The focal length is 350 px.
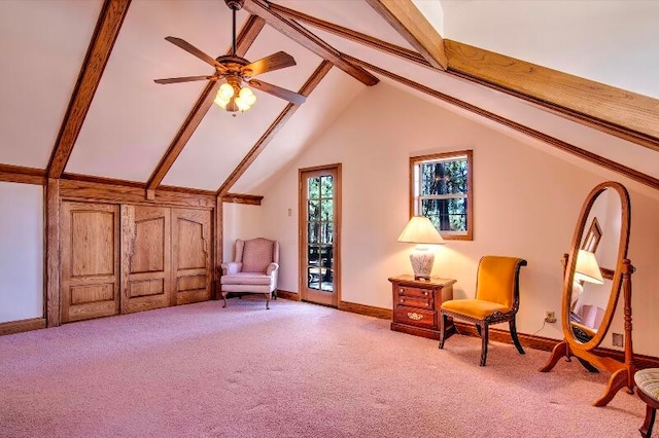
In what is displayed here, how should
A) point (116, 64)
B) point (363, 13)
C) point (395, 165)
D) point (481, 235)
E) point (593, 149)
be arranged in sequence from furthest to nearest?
point (395, 165), point (481, 235), point (116, 64), point (593, 149), point (363, 13)

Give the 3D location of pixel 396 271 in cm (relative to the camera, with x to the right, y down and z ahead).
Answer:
(89, 70, 466)

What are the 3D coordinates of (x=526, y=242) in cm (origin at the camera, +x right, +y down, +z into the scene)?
(205, 24, 367)

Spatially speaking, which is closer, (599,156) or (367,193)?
(599,156)

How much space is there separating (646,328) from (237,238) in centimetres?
545

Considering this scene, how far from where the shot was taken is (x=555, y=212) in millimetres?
3500

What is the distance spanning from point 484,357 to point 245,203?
15.2 ft

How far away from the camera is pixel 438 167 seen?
4.41m

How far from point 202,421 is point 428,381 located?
166 cm

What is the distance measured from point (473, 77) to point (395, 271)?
10.2 feet

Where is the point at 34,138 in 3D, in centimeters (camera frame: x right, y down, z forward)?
(-313, -86, 375)

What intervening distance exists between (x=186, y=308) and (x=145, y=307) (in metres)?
0.56

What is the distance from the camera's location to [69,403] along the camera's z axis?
2.39 metres

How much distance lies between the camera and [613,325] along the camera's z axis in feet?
10.3

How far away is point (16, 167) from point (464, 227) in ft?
16.9

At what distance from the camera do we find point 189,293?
5621mm

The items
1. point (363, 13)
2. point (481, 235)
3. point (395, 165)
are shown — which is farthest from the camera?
point (395, 165)

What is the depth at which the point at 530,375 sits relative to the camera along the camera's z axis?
2.88m

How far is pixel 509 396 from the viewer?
252 cm

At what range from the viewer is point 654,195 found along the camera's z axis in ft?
9.51

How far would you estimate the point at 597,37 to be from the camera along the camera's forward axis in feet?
4.91

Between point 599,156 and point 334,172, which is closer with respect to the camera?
point 599,156

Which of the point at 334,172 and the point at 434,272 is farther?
the point at 334,172
